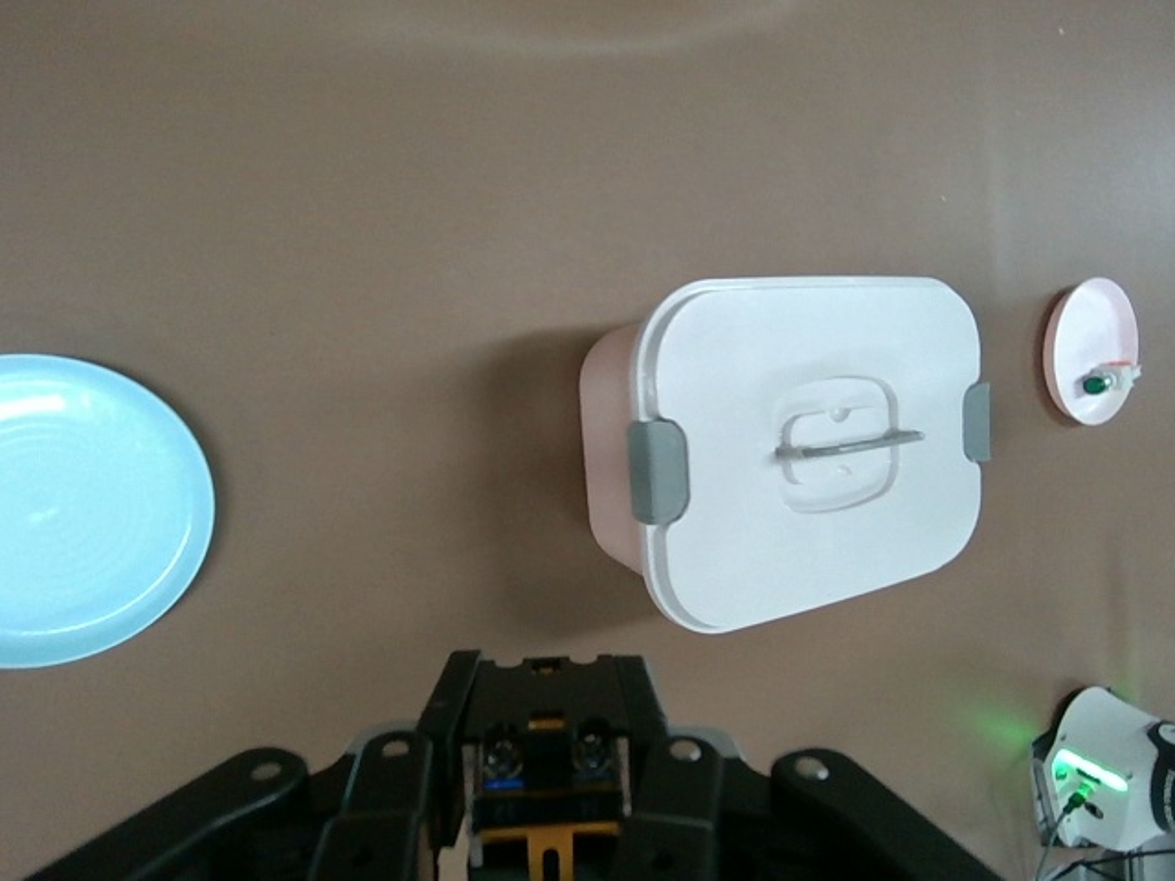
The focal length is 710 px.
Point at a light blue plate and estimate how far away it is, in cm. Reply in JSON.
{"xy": [107, 503], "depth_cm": 44.1}
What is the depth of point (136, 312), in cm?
44.5
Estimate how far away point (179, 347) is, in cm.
45.7
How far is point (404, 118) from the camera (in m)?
0.509
